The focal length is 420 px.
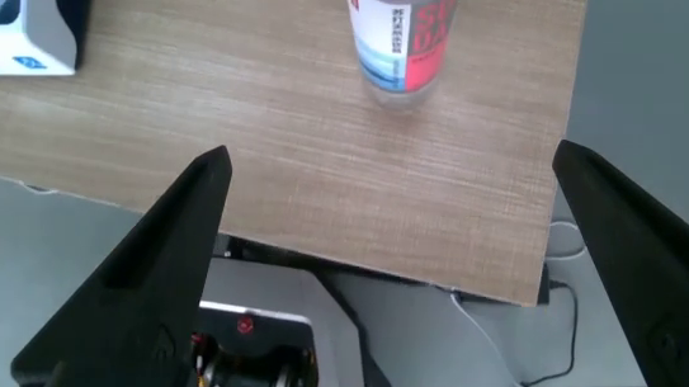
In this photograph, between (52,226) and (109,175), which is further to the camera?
(52,226)

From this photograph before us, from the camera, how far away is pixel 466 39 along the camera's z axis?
0.327 m

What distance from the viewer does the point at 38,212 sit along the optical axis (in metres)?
1.104

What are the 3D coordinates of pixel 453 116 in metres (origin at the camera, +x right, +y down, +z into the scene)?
(0.085, -0.060, 0.318)

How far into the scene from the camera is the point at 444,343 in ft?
3.166

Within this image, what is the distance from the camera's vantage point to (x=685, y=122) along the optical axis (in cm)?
95.6

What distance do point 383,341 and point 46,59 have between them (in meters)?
0.859

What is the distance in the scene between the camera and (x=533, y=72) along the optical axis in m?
0.316

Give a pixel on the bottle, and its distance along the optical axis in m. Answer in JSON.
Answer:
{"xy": [400, 15], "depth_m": 0.181}

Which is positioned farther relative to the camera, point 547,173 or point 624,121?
point 624,121

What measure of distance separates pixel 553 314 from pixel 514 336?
0.106 meters

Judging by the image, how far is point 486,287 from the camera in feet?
0.965

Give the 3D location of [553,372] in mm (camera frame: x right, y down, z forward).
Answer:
(478, 408, 937)

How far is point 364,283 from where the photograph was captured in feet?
3.272

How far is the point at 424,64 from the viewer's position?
23.7 cm

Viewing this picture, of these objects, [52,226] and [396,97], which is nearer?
[396,97]

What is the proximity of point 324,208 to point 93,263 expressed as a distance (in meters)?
0.994

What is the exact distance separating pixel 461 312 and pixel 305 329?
0.380 metres
